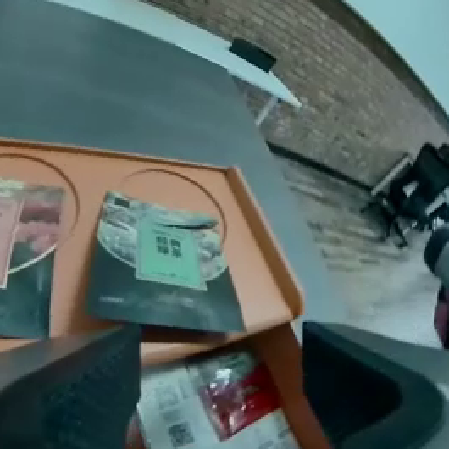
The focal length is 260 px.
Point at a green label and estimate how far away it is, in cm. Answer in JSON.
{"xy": [168, 256], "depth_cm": 13.6}
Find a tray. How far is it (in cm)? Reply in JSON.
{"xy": [75, 171], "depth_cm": 14.6}
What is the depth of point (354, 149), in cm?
234.7
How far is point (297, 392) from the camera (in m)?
0.147
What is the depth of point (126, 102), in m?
0.364
